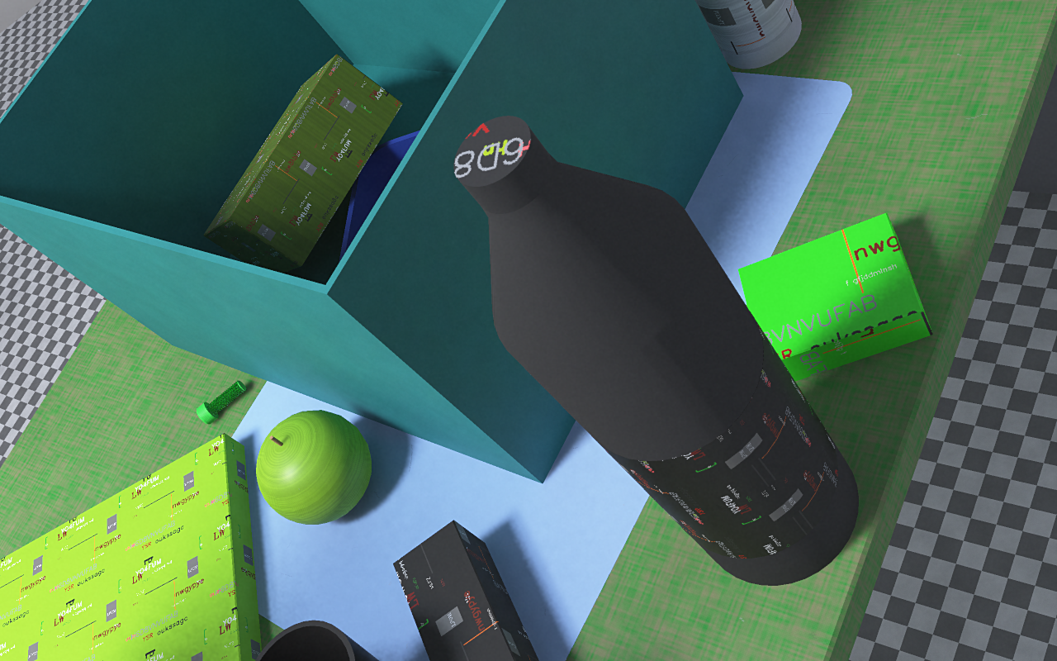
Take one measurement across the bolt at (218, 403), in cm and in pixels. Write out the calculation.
Real size ≈ 4.1 cm
Edge pixels: (201, 418), (243, 383)
Apparent size = sqrt((243 - 201)^2 + (418 - 383)^2) = 55 px
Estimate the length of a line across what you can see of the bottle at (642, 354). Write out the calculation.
Real size ≈ 8.4 cm
Edge pixels: (576, 420), (725, 274)
Apparent size = sqrt((725 - 576)^2 + (420 - 274)^2) = 209 px
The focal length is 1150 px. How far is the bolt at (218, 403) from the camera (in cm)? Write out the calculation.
Depth = focal length * real size / apparent size = 1150 * 4.1 / 55 = 85.7 cm
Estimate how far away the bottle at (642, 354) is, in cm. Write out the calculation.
Depth = focal length * real size / apparent size = 1150 * 8.4 / 209 = 46.2 cm
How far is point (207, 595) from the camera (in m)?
0.751
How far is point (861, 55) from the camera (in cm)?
75.1
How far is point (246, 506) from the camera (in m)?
0.804
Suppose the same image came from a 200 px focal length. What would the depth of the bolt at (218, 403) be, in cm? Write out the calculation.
Depth = focal length * real size / apparent size = 200 * 4.1 / 55 = 14.9 cm
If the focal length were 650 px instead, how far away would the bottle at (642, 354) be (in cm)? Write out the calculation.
Depth = focal length * real size / apparent size = 650 * 8.4 / 209 = 26.1 cm
